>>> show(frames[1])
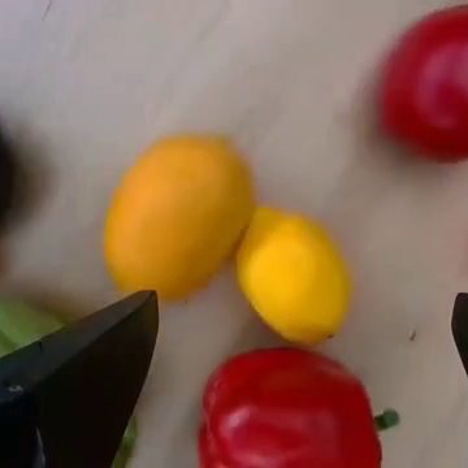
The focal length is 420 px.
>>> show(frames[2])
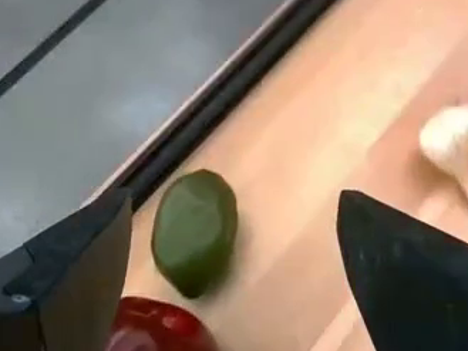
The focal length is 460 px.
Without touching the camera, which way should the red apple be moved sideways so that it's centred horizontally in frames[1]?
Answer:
Left
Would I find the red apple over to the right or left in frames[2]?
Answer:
Left
